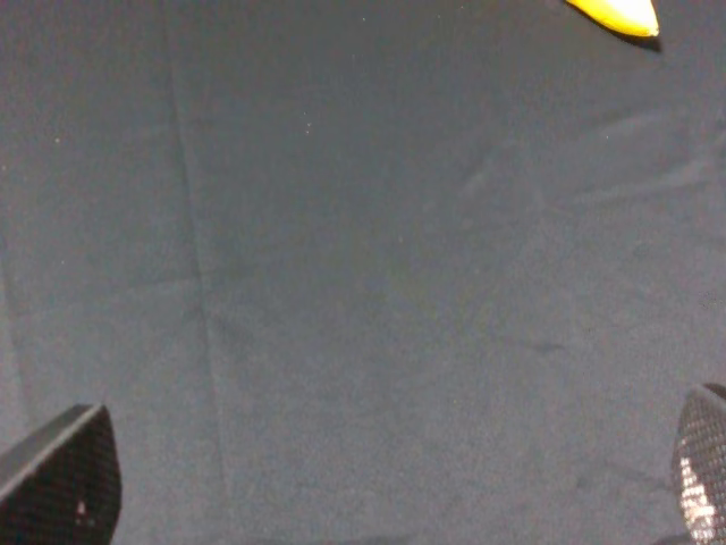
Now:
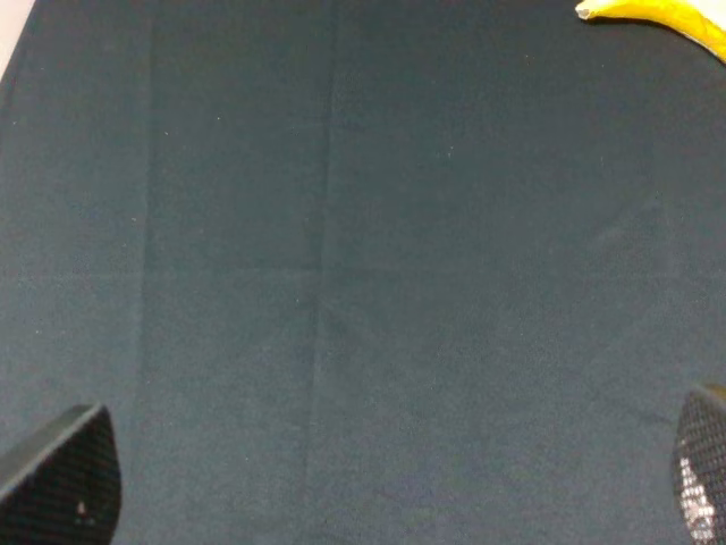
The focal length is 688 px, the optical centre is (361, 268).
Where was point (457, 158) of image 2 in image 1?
[316, 134]
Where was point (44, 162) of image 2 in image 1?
out of view
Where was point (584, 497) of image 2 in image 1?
[499, 438]
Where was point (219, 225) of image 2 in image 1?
[81, 252]
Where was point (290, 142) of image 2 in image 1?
[141, 150]
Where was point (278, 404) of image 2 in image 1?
[182, 423]
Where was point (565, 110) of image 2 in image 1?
[412, 67]
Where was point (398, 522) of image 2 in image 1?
[327, 509]
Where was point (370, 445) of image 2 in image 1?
[285, 441]
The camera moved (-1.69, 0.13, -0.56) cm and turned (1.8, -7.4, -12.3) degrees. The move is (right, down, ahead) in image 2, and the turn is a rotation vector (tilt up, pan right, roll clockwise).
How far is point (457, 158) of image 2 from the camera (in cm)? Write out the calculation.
Match in image 1: (316, 134)
Lens distortion: small
With the camera's turn undone = (316, 134) rotated by (-1.8, 7.4, 12.3) degrees = (432, 159)
Shift in x = 432 - 457 = -25 px
Pixels from centre = 432 - 361 = 71 px
Depth = (focal length * move right - pixels from centre * move ahead) / shift = (688 * (-1.69) - 71 * (-0.56)) / (-25) = (-1162.72 - (-39.76)) / (-25) = -1122.96 / (-25) = 44.9 cm
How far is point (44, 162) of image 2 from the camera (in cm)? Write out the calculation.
Match in image 1: out of view, so can't triangulate
Depth ~ 44.0 cm
